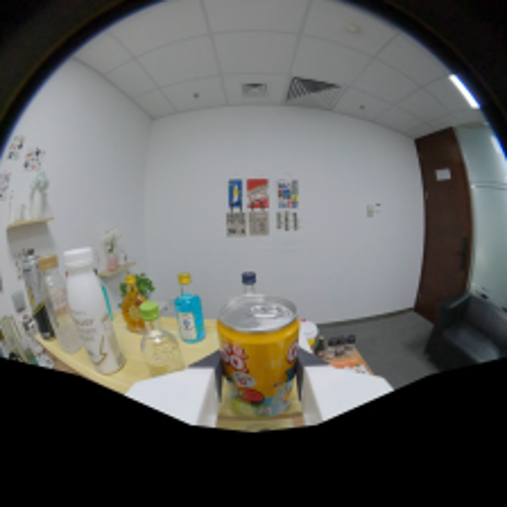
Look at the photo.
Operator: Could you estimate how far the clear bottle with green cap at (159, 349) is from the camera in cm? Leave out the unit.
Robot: 14.5
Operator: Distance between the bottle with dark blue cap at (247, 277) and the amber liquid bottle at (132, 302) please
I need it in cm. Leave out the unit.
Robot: 18.3
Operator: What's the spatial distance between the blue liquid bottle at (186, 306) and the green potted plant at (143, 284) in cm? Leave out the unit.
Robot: 132.6
